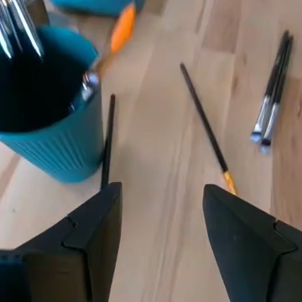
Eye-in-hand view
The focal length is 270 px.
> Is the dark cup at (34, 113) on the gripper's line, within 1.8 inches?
nope
